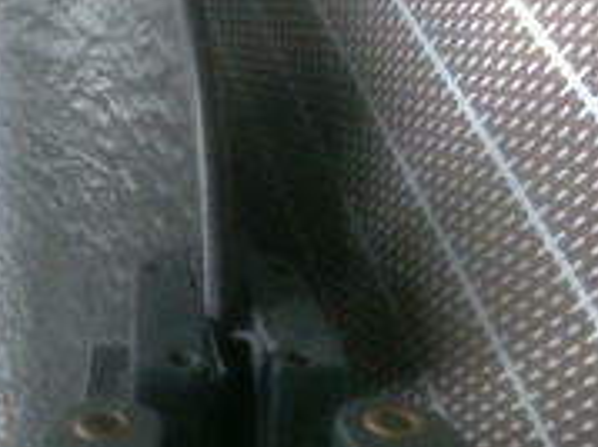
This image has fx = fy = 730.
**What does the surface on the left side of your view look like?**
It is a grey, slightly shiny surface with a bumpy, rippled texture.

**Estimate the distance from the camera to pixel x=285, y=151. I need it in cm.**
about 14.3 cm

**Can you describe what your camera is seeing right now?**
My dark gripper jaws are at the bottom of the view, with brass-coloured round fittings near the lower edge. A long, thin, dark cable-like or rod-like object runs up from between the jaws. On the left is a shiny, rippled grey surface, and on the right is a brownish surface with white dashes and pale lines.

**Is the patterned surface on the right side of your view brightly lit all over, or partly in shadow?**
Partly in shadow

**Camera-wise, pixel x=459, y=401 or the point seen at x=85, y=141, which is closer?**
pixel x=459, y=401

